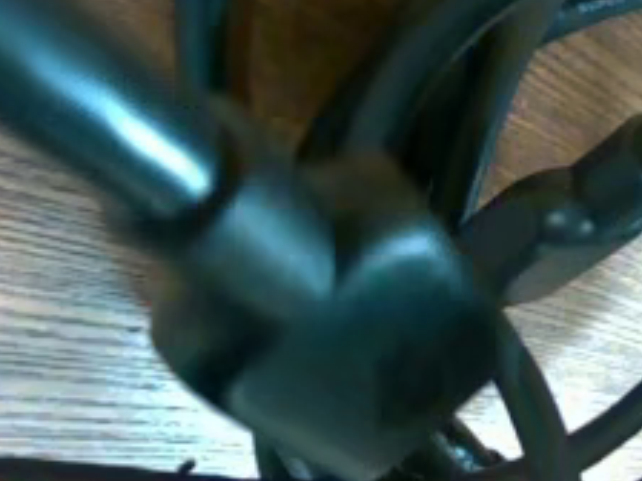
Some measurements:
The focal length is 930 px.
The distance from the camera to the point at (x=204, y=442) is 15.5 cm.
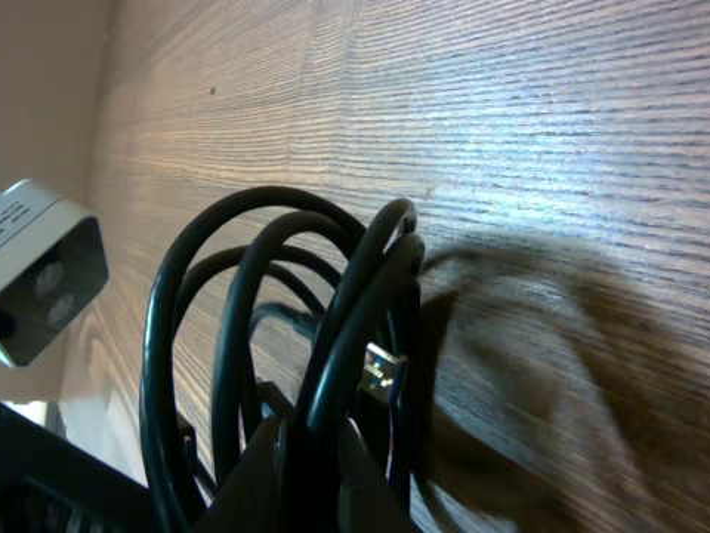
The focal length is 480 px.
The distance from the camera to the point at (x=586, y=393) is 12.7 cm.
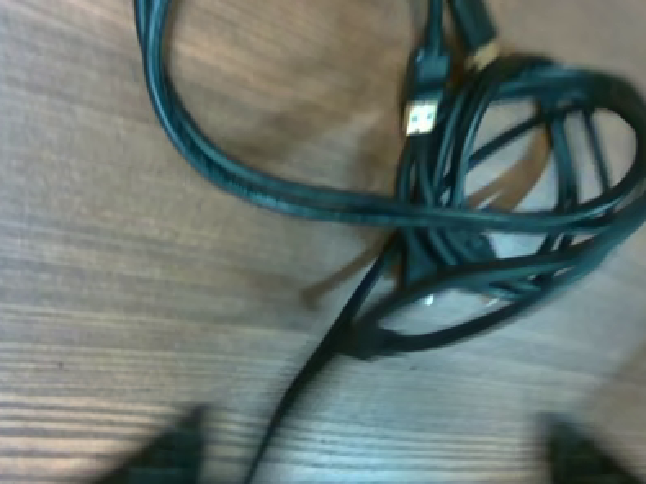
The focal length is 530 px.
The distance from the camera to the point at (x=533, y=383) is 29.9 cm.
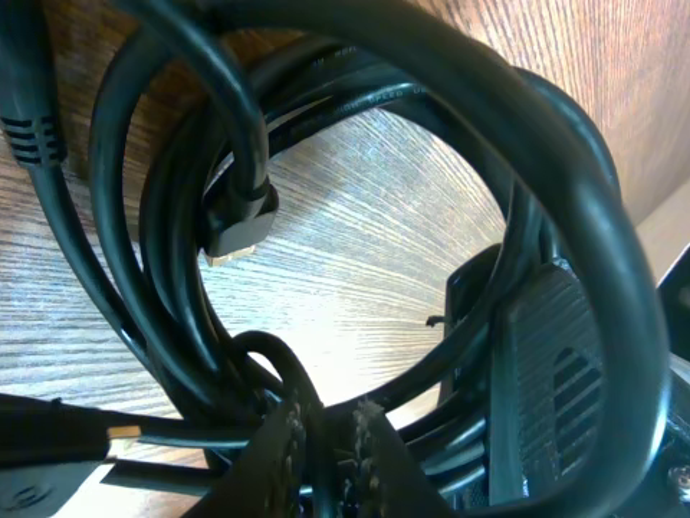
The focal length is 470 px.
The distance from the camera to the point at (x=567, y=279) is 8.4 cm.
